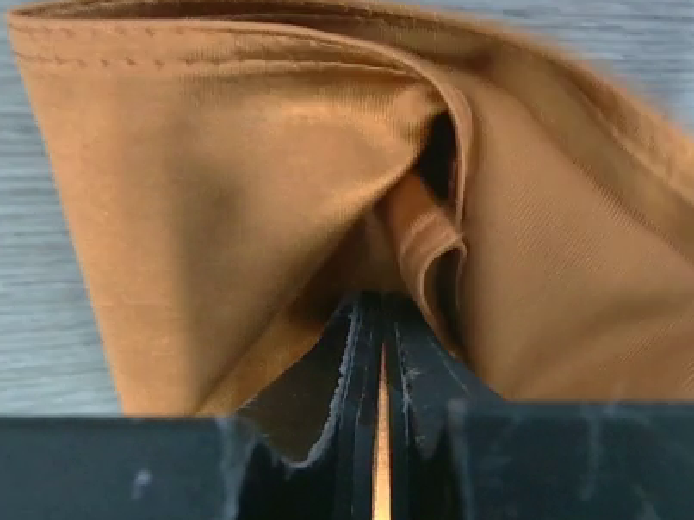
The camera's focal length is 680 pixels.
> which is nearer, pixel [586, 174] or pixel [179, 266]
Pixel [179, 266].
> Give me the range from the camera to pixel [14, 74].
Approx. 11.8 centimeters.
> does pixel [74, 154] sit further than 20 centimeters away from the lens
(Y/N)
N.
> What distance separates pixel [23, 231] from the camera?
Approx. 12.9 centimeters.
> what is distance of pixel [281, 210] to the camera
Approx. 13.0 centimeters.
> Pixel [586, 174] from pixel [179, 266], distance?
Approx. 9.2 centimeters.
